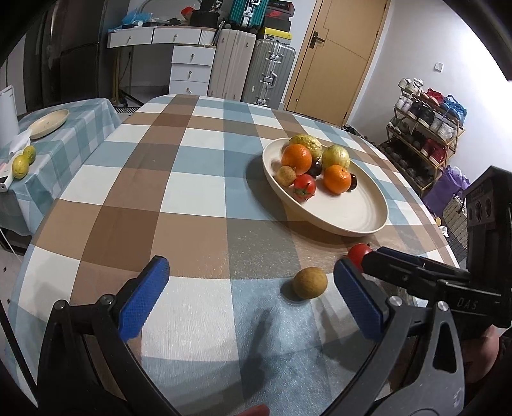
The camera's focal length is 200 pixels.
Distance (the red tomato near (304, 187), the small brown fruit near (310, 282)) (centimetres) ... 11.5
width (the red tomato near (304, 187)) (centimetres) ... 2.7
the cream plate near (354, 212) distance from lens (centimetres) ... 24.7
